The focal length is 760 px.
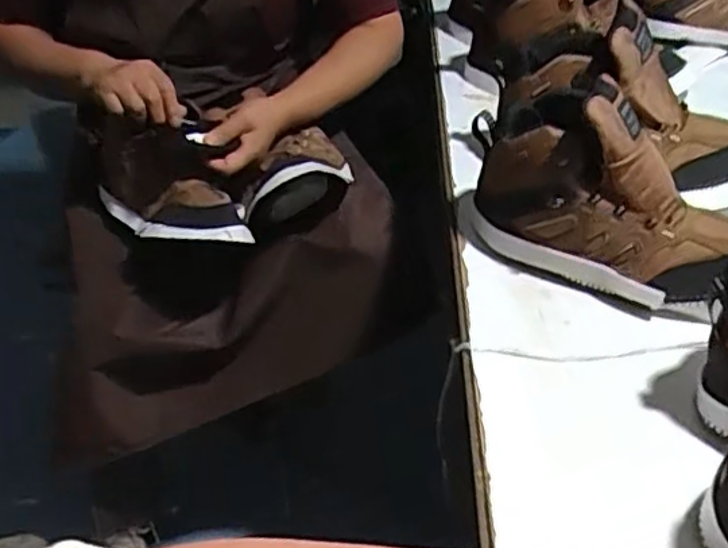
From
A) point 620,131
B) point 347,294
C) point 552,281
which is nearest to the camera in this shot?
point 620,131

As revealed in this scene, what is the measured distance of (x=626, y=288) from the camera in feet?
2.085

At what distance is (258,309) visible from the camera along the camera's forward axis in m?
0.995

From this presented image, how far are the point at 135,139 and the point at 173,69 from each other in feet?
0.433

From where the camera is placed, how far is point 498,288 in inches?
25.93

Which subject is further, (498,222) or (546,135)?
(498,222)

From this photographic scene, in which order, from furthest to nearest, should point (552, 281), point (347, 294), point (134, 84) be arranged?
point (347, 294)
point (134, 84)
point (552, 281)

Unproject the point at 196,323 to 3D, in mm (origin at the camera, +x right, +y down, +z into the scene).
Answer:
(-211, 62, 965)

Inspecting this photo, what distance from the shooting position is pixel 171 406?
1026 mm

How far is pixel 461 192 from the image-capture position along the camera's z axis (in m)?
0.780

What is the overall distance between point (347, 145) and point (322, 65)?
134mm

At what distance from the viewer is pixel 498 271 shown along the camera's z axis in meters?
0.678

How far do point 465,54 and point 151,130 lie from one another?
0.442 m

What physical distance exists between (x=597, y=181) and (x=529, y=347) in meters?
0.145

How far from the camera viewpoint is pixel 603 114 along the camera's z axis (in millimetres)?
580

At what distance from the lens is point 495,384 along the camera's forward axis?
569 mm

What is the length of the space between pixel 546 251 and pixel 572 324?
75 mm

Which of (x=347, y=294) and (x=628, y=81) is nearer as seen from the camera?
(x=628, y=81)

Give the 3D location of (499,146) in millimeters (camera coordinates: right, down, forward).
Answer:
(119, -112, 671)

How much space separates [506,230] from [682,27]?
60.3 cm

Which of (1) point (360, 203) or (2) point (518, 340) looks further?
(1) point (360, 203)

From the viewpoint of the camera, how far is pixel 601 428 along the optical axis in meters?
0.548

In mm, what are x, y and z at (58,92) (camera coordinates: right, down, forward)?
(-398, -236, 994)
